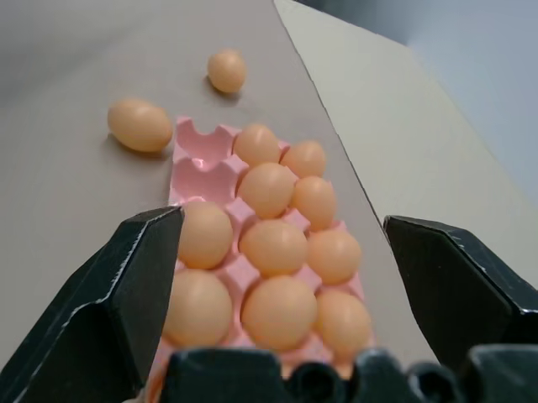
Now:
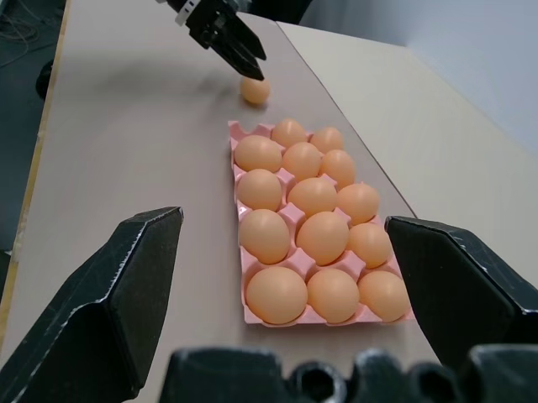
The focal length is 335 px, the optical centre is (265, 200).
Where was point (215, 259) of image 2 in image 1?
hidden
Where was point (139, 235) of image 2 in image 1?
on the gripper
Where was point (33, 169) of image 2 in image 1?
out of view
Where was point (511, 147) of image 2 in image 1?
[502, 179]
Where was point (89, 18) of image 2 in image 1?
out of view
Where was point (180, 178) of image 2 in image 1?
[95, 192]
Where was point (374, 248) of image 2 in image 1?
[347, 333]
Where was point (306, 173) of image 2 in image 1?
[271, 206]
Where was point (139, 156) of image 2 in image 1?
[39, 153]
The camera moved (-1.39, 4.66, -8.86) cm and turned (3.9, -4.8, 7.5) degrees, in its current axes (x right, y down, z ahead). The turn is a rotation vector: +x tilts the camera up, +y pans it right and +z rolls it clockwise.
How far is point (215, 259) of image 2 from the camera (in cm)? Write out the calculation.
In image 1: hidden, so can't triangulate
Depth by eye ≈ 27.8 cm
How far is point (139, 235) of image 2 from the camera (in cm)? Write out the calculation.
In image 1: it moves with the camera, so can't triangulate
Depth by eye ≈ 7.2 cm
